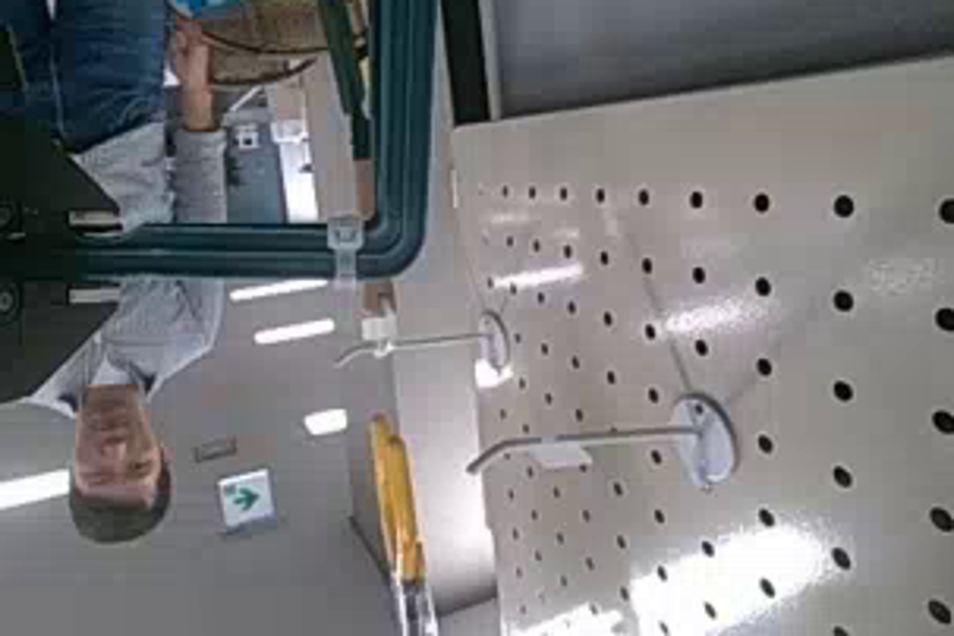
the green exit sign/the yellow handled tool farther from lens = The green exit sign
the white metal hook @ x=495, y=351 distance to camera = 43.0 cm
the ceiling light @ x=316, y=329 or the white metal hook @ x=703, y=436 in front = The white metal hook
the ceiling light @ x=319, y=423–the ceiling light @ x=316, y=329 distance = 56.8 cm
